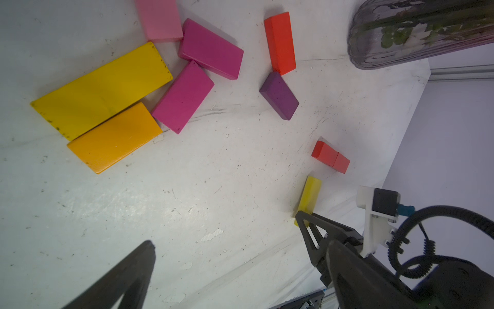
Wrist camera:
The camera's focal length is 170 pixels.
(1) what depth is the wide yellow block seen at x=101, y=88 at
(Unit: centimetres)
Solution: That's 12.8 centimetres.
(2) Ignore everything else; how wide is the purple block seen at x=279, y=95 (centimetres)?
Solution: Probably around 3.3 centimetres.
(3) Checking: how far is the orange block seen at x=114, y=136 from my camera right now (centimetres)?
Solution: Looks like 13.9 centimetres.
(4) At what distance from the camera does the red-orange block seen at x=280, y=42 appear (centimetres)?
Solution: About 20.3 centimetres.
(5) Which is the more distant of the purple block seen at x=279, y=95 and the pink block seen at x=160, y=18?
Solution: The purple block is the farther one.
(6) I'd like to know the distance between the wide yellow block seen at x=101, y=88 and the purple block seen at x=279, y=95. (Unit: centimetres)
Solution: Somewhere around 17.8 centimetres.
